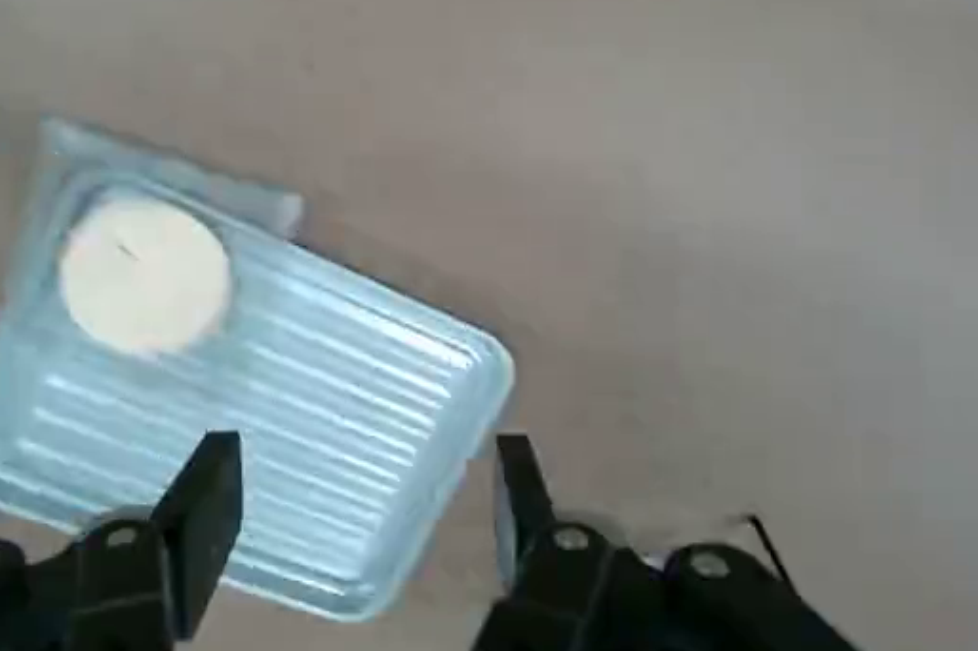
**How far forward is the ribbed metal tray at column 360, row 394, measured from the fingertips along where the gripper points? Roughly is fine. Write numbers in words.**
Two hundred fifty-eight millimetres.

**The gripper needs to line up with the ribbed metal tray at column 360, row 394; what side-to-side move does that take? Roughly is fine. Write numbers in words.**
Twenty-four millimetres left.

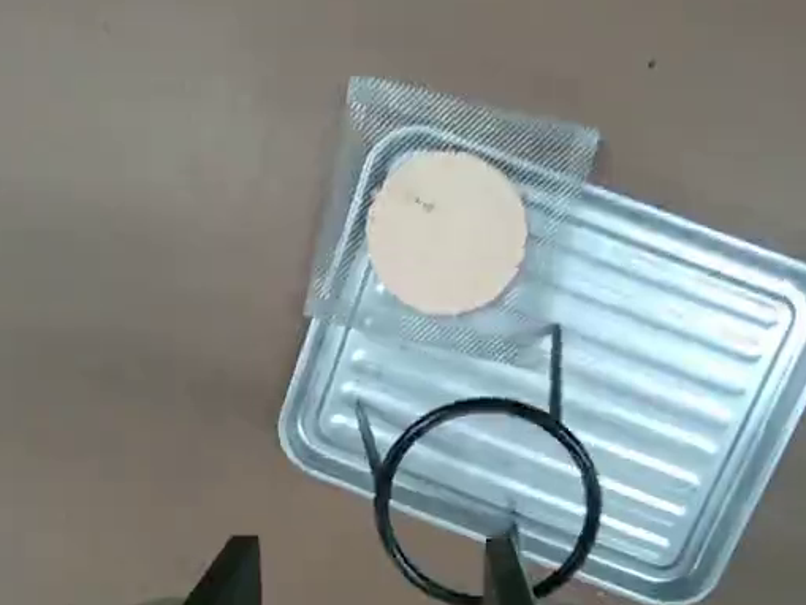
**How far forward is the ribbed metal tray at column 700, row 334, measured from the fingertips along where the gripper points? Roughly is fine. Write numbers in words.**
One hundred seventy-nine millimetres.

**The gripper needs to line up with the ribbed metal tray at column 700, row 334; what side-to-side move does that take? Roughly is fine. Write numbers in words.**
One hundred sixty-two millimetres right.

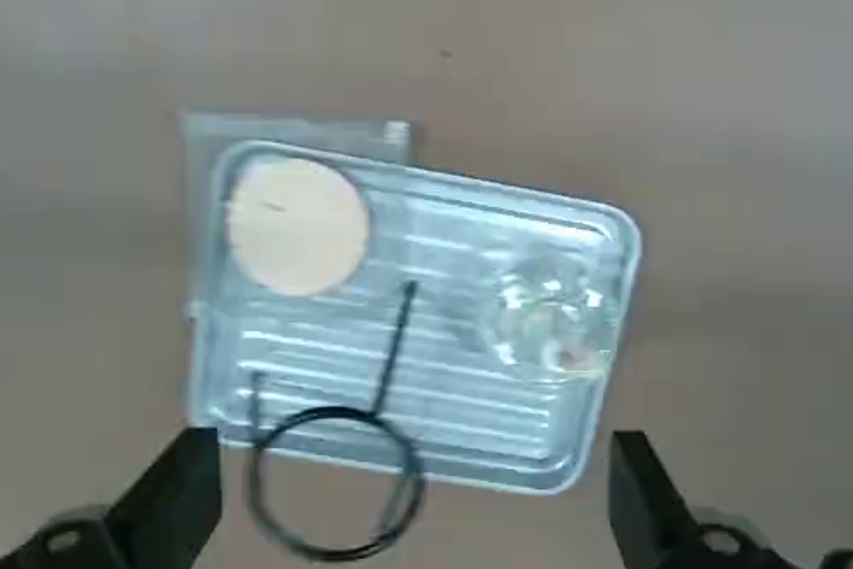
**How far forward is the ribbed metal tray at column 488, row 428, measured from the fingertips along where the gripper points? Roughly is fine. Write numbers in words.**
Two hundred seventy-five millimetres.

**The gripper needs to line up with the ribbed metal tray at column 488, row 428; what side-to-side move does that take? Roughly is fine. Write numbers in words.**
Twenty-six millimetres right.

